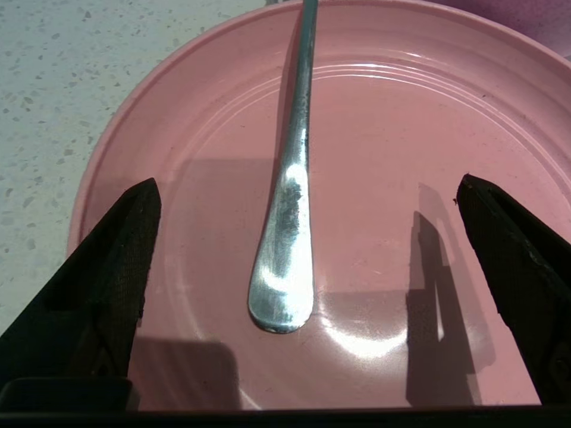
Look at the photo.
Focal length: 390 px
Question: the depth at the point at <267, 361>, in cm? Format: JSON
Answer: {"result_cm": 11.9}

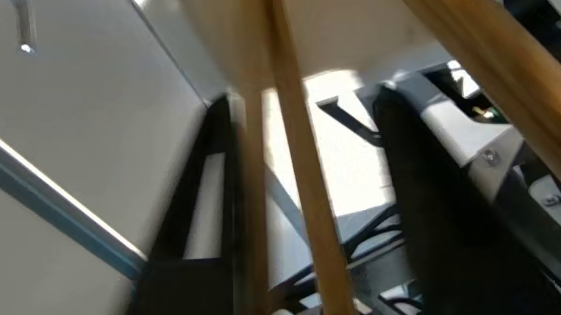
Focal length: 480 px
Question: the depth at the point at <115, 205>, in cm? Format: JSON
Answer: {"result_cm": 49.7}

